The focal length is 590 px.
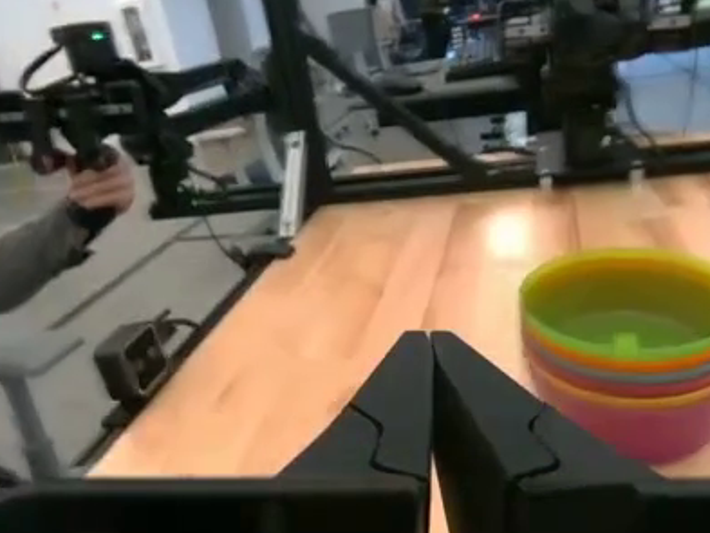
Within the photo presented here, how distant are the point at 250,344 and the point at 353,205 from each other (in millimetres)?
335

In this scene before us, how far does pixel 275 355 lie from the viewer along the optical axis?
0.485 meters

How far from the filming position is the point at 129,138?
86.7cm

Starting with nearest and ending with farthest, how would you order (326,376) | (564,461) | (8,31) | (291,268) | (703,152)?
(564,461) → (326,376) → (291,268) → (703,152) → (8,31)

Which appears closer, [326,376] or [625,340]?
[625,340]

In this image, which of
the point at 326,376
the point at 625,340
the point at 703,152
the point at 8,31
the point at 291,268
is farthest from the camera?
the point at 8,31

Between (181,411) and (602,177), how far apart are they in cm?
55.8

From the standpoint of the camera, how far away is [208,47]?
551.2 cm

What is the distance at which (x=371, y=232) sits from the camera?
0.696 metres

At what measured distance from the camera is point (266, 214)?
33.53 inches

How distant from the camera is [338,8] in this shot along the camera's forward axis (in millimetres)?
5088

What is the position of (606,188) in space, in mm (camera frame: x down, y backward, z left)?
(-93, -687, -302)

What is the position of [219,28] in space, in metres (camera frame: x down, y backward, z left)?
(-2.255, -5.536, 1.274)

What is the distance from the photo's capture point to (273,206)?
860 mm

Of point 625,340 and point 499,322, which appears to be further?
point 499,322

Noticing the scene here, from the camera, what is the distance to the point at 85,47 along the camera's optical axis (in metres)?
0.744

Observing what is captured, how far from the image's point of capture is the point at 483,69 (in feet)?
3.894

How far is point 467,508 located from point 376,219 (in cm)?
65.9

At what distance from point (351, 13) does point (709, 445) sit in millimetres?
4983

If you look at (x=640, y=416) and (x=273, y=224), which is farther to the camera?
(x=273, y=224)

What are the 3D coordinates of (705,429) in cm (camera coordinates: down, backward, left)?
(8.5, -29.7, -18.3)

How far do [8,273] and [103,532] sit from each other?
0.748 metres

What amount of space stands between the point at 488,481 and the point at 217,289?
600 mm
